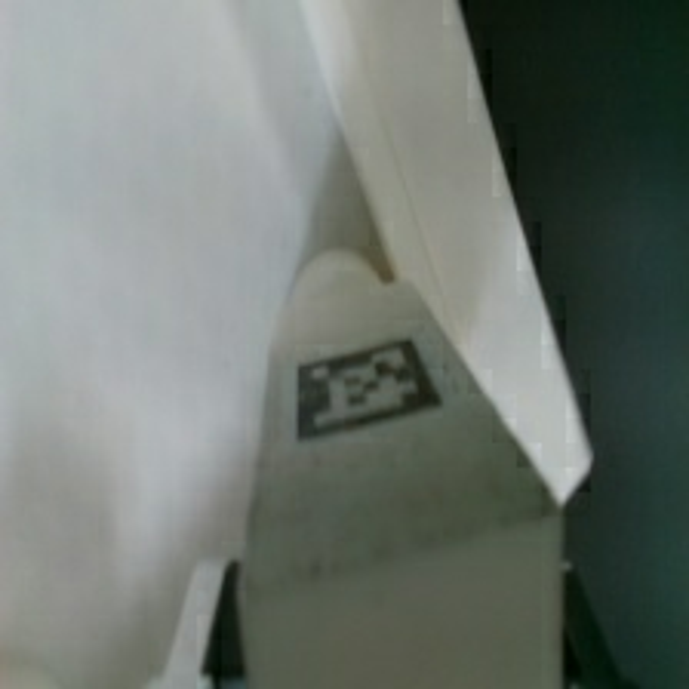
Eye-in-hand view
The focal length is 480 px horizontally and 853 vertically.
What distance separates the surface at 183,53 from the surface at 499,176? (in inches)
3.1 in.
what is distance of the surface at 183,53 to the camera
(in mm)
123 mm.
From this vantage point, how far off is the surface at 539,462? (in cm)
12.3 cm.
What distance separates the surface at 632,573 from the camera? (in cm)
16.4 cm.
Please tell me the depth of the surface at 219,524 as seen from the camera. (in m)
0.142 m.
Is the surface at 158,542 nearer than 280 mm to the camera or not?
Yes.
